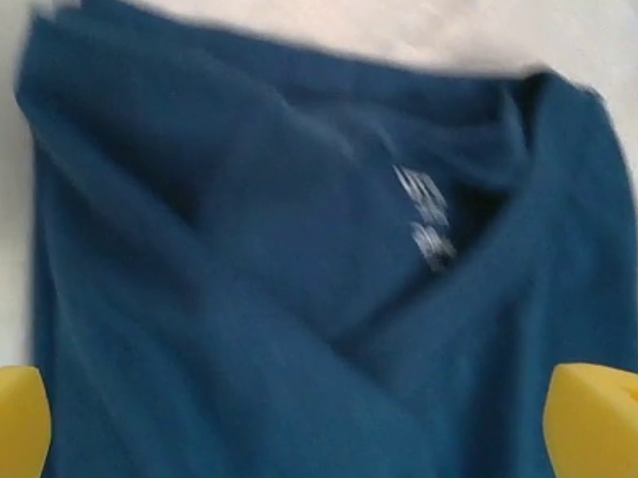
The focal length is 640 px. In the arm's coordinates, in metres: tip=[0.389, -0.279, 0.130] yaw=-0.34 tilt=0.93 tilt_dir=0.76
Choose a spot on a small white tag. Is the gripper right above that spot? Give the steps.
Small white tag: pixel (428, 217)
Going straight down, the gripper lands at: (118, 394)
Gap right in the picture ~ 0.105 m
Gap up in the picture ~ 0.058 m
Picture right, in the arm's axes = (cos(yaw), sin(yaw)) = (cos(-0.34), sin(-0.34)) = (0.943, -0.333)
Picture up, in the arm's axes = (-sin(yaw), cos(yaw)) = (0.333, 0.943)
Move = gap right * picture right + gap up * picture up = 0.105 * (0.943, -0.333) + 0.058 * (0.333, 0.943) = (0.118, 0.020) m
Target = tip + move = (0.389, -0.279) + (0.118, 0.020) = (0.507, -0.259) m
Distance to move = sqrt(0.118**2 + 0.020**2) = 0.120 m
Lined up (within 0.02 m)? 0.120 >= 0.02, so no
